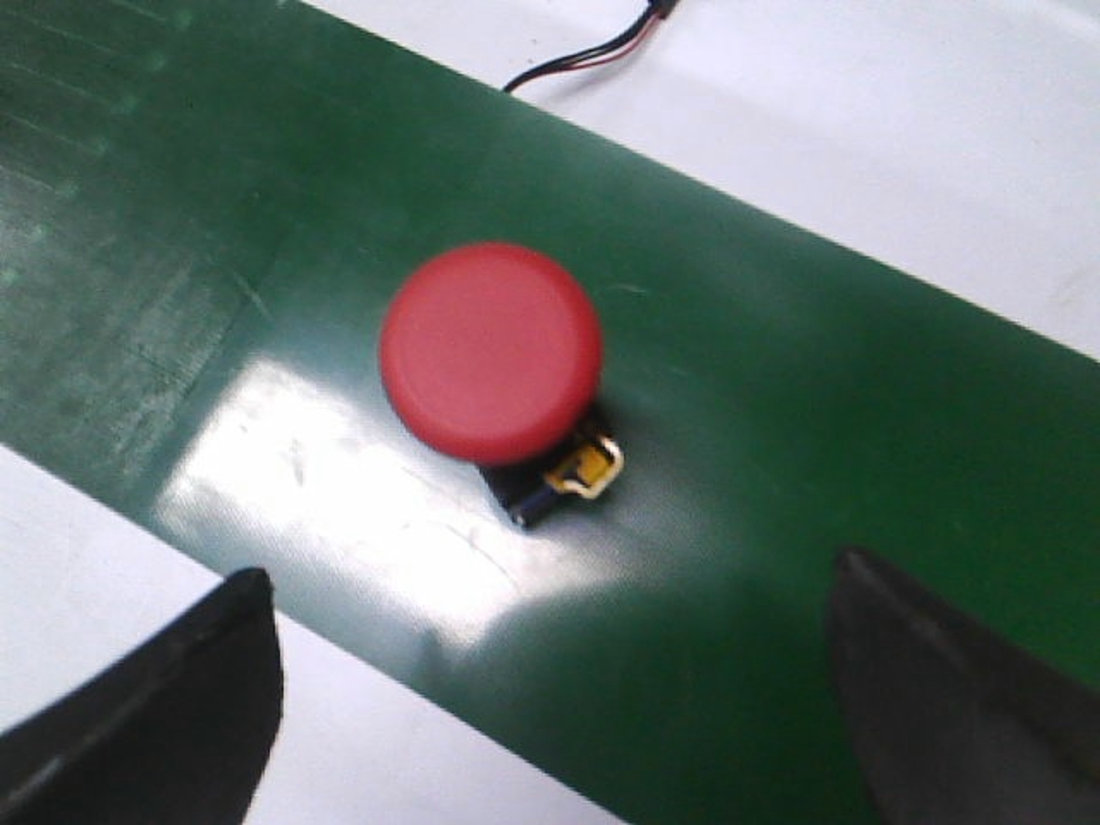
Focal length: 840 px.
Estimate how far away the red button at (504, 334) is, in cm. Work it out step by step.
True span ~ 3.9 cm
Endpoints: (424, 441), (556, 265)
Span in pixels = sqrt((556 - 424)**2 + (441 - 265)**2) = 220 px
Distance = focal length * true span / span in pixels = 840 * 3.9 / 220 = 14.9 cm
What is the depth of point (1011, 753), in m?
0.08
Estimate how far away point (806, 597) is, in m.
0.20
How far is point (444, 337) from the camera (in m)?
0.15
